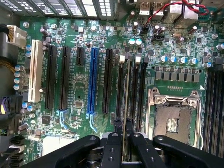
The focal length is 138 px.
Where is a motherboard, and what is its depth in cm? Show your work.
Pixel: (77, 101)
Edges: (17, 90), (205, 86)
Span in pixels = √((205 − 17)² + (90 − 86)²) = 188 px
Actual span ≈ 27.1 cm
Depth = focal length × actual span / span in pixels = 138 × 27.1 / 188 = 19.9 cm
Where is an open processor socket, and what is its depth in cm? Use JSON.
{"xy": [173, 120], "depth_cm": 19.3}
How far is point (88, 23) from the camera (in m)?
0.198
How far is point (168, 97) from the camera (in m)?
0.192
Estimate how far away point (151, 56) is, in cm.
19.5
